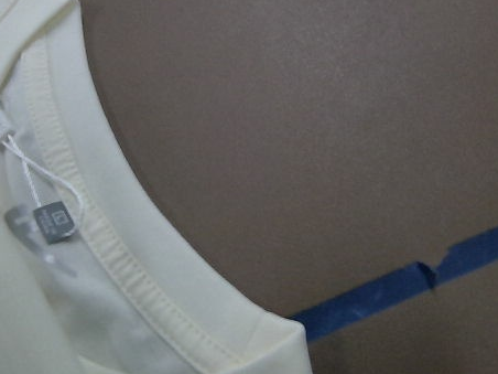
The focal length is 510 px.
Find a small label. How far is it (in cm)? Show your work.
Pixel: (54, 220)
Edge pixels: (39, 229), (69, 214)
Size in pixels = sqrt((69 - 39)^2 + (229 - 214)^2) = 34 px
Physical size ≈ 1.3 cm
Depth = focal length * physical size / size in pixels = 510 * 1.3 / 34 = 19.5 cm
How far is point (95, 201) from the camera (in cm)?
19.6
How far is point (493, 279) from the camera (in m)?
0.168
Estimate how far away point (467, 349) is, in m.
0.161
